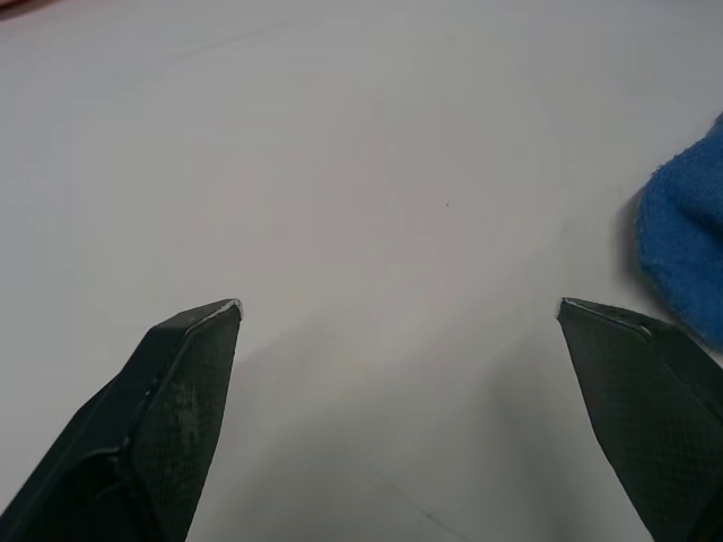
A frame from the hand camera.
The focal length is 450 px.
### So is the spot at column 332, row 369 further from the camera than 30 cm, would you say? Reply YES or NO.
NO

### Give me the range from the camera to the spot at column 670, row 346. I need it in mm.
68 mm

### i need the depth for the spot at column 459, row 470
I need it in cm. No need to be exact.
11 cm

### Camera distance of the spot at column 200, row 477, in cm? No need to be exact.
7 cm

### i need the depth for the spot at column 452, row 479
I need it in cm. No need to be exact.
11 cm

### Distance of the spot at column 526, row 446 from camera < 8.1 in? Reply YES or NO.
YES

